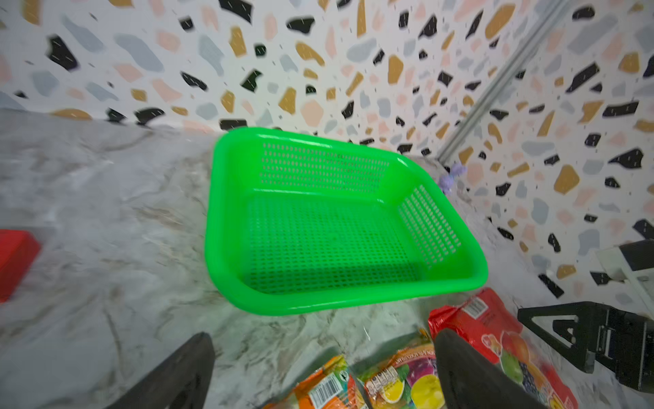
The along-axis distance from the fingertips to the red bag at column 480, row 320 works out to 6.4 in.
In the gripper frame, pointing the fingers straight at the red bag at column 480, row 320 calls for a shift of 8.7 in to the right and 7.2 in down.
